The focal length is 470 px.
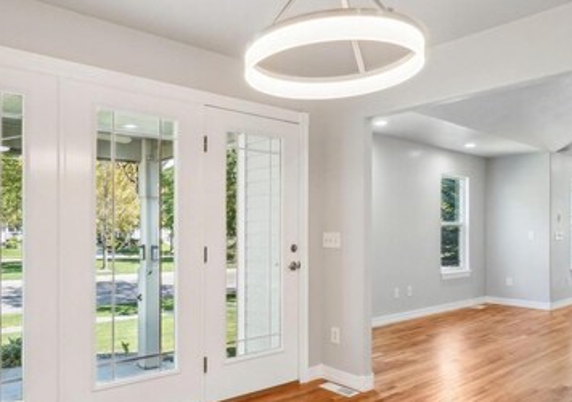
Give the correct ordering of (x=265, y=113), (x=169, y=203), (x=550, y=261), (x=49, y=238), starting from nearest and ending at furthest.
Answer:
(x=49, y=238)
(x=169, y=203)
(x=265, y=113)
(x=550, y=261)

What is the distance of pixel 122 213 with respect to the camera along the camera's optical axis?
9.07ft

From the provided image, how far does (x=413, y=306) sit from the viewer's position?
703 centimetres

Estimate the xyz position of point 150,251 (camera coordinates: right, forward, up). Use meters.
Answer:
(-0.86, 2.88, -0.32)

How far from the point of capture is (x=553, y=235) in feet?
26.2

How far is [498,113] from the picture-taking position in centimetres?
609

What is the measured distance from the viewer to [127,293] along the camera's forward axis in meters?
2.74

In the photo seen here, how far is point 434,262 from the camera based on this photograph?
7.43 meters

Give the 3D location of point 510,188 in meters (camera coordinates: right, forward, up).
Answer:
(3.60, 8.44, 0.13)

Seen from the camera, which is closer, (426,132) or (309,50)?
(309,50)

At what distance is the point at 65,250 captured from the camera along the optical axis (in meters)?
2.47

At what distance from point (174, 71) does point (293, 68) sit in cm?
98

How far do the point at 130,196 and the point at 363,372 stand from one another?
224 cm

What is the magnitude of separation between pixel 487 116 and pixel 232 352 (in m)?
4.38

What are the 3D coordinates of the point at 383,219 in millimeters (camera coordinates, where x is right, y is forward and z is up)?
(1272, 6674, -284)

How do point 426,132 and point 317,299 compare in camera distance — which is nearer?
point 317,299

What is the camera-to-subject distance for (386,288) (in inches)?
261

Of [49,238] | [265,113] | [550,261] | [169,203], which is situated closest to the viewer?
[49,238]

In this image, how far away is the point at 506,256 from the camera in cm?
830

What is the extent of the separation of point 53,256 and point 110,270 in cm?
35

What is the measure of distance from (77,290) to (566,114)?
249 inches

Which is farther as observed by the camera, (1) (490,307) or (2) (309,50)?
(1) (490,307)

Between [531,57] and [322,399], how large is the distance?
8.29 ft
